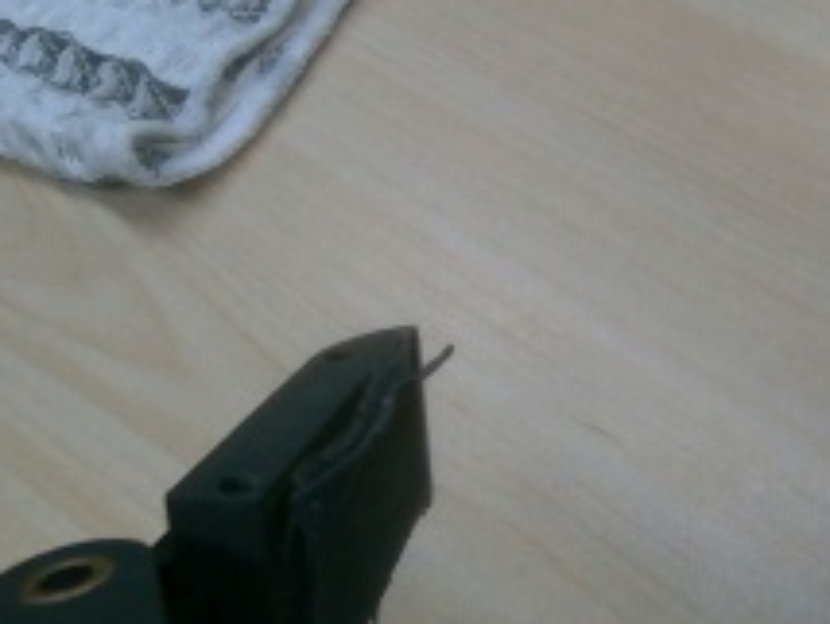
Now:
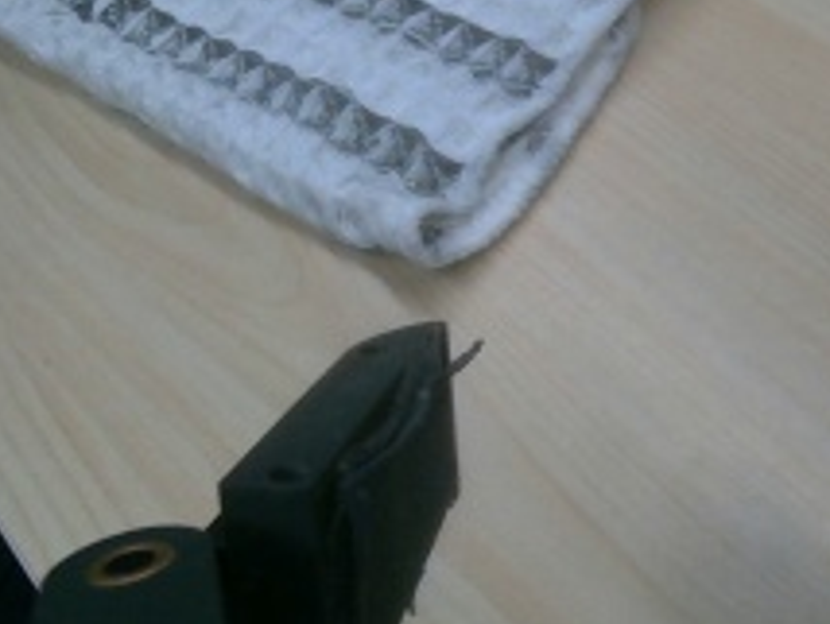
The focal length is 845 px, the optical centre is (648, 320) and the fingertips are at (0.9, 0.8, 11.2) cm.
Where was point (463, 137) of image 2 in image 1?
[187, 65]
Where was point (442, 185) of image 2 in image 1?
[171, 113]
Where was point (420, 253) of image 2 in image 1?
[140, 173]
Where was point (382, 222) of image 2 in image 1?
[96, 148]
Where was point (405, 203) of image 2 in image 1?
[117, 125]
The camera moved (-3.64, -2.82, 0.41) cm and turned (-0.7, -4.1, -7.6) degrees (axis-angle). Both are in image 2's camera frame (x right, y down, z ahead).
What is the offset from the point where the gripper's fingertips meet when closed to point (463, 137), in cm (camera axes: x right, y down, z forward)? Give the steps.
In image 1: (187, 65)
Lens distortion: small
Without the rotation = (187, 65) rotated by (0.7, 4.1, 7.6) degrees = (297, 9)
Disparity in x = 297 − 463 = -166 px
Pixels from centre = 297 − 648 = -351 px
Depth = (focal length × move right − pixels from centre × move ahead) ÷ disparity = (845 × (-3.64) − (-351) × 0.41) ÷ (-166) = (-3075.8 − (-143.91)) ÷ (-166) = -2931.89 ÷ (-166) = 17.7 cm
Right of the camera = (x − centre x) × depth ÷ focal length = (463 − 648) × 17.7 ÷ 845 = -3.9 cm
Down from the camera = (y − centre y) × depth ÷ focal length = (137 − 320) × 17.7 ÷ 845 = -3.8 cm
From the fingertips = (right, down, depth) − fingertips = (-3.9, -3.8, 17.7) − (0.9, 0.8, 11.2) = (-4.8, -4.6, 6.5) cm
If I closed now, would that point be between the fingertips? no
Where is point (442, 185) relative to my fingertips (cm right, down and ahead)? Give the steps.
In image 1: (171, 113)
Lens distortion: small
Without the rotation = (171, 113) rotated by (0.7, 4.1, 7.6) degrees = (277, 54)
Disparity in x = 277 − 442 = -165 px
Pixels from centre = 277 − 648 = -371 px
Depth = (focal length × move right − pixels from centre × move ahead) ÷ disparity = (845 × (-3.64) − (-371) × 0.41) ÷ (-165) = (-3075.8 − (-152.11)) ÷ (-165) = -2923.69 ÷ (-165) = 17.7 cm
Right of the camera = (x − centre x) × depth ÷ focal length = (442 − 648) × 17.7 ÷ 845 = -4.3 cm
Down from the camera = (y − centre y) × depth ÷ focal length = (185 − 320) × 17.7 ÷ 845 = -2.8 cm
From the fingertips = (right, down, depth) − fingertips = (-4.3, -2.8, 17.7) − (0.9, 0.8, 11.2) = (-5.2, -3.6, 6.5) cm
If I closed now, would that point be between the fingertips? no
